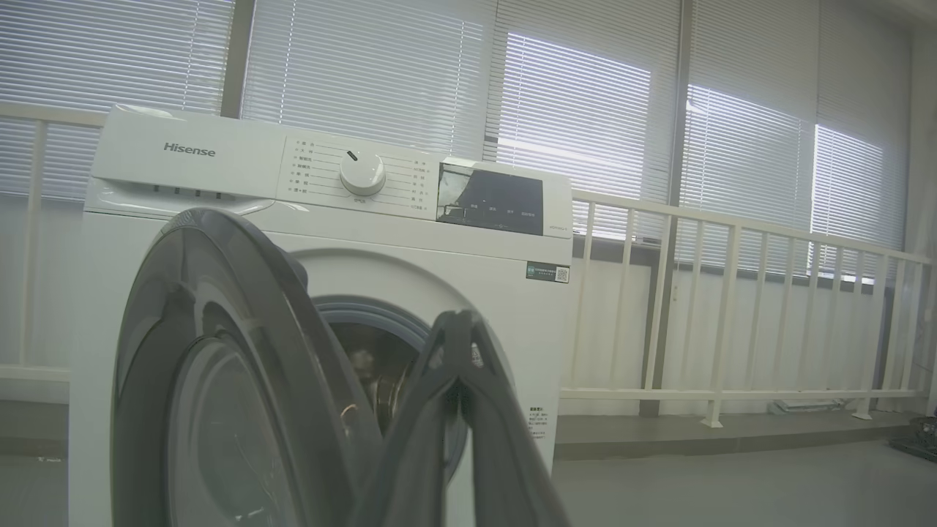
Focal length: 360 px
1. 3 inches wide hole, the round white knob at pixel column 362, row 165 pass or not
yes
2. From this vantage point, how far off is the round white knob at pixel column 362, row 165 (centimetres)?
43.9 centimetres
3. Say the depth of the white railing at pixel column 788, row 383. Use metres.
1.672 metres
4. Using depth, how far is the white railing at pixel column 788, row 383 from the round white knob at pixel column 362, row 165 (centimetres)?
215.0 centimetres
